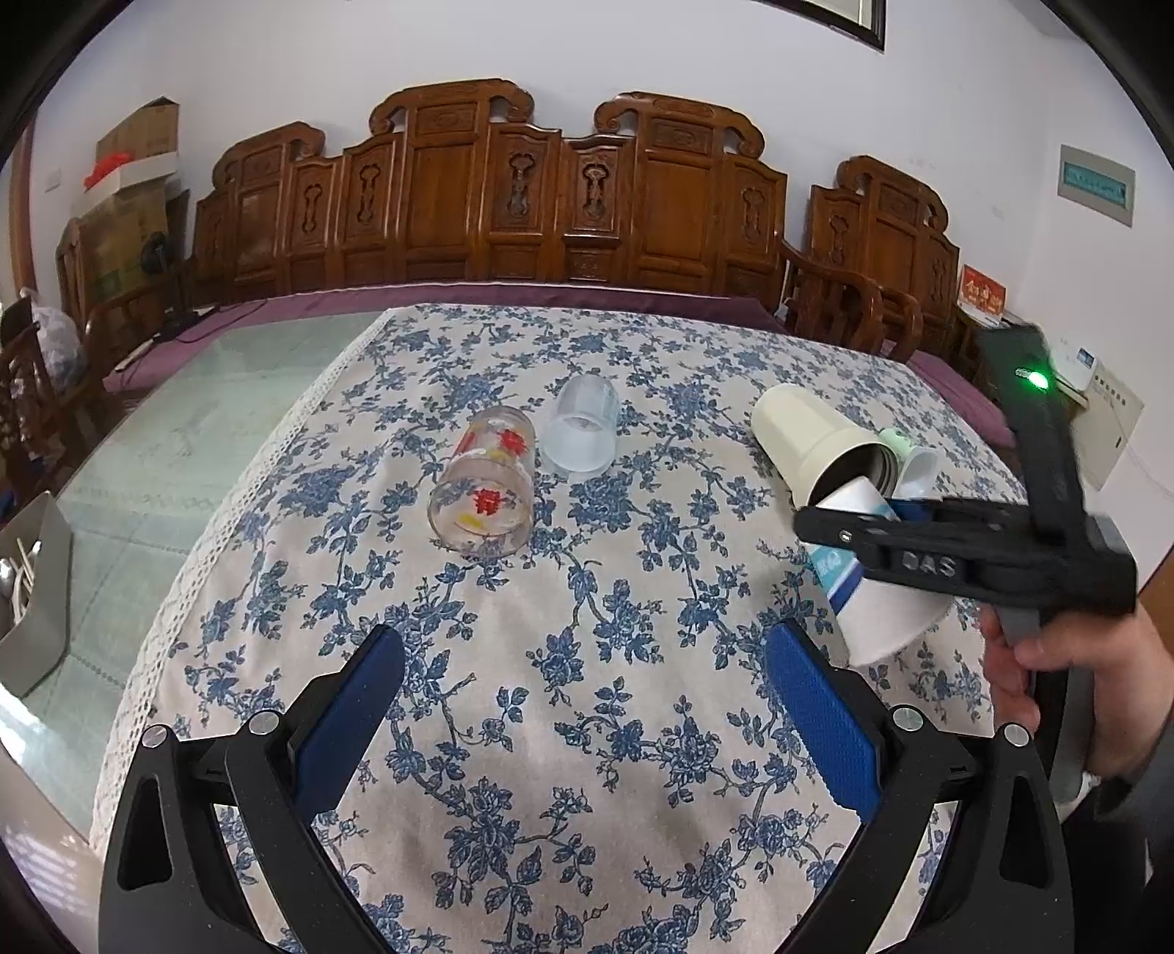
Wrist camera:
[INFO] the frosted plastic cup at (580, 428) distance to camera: 35 cm
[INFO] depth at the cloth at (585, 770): 19 cm
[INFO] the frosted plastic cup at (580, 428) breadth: 5 cm
